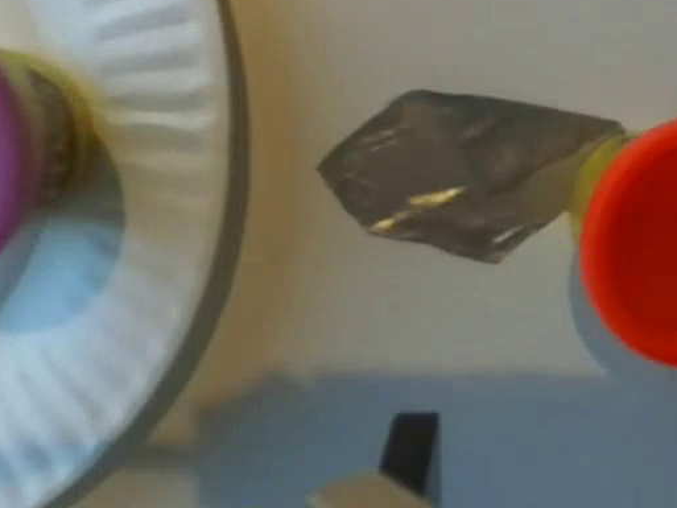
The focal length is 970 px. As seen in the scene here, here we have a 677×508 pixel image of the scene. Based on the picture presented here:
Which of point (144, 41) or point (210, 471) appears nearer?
point (144, 41)

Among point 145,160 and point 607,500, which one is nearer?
point 145,160

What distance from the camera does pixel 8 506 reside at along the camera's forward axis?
0.789 ft

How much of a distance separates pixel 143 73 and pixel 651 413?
148mm

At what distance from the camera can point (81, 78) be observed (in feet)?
0.762

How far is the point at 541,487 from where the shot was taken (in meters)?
0.249

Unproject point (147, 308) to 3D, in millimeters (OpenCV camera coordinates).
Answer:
(-43, 13, 233)

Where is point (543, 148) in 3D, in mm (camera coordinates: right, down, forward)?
(50, -26, 233)

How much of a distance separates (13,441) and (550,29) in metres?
0.159

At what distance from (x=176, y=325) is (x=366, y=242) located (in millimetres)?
48

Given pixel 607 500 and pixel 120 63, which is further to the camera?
pixel 607 500

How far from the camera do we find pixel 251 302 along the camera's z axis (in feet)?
0.803

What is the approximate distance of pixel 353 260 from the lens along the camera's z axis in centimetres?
24.1

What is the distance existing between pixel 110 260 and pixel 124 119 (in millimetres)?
33

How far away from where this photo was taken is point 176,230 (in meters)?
0.228

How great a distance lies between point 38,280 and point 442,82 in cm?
10.5

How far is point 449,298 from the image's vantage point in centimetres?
24.1

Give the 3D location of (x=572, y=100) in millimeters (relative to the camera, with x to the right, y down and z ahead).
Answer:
(56, -37, 230)

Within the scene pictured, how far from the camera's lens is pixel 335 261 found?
0.241 metres

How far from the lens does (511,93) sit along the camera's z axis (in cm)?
23.1

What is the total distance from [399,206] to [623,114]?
0.059m
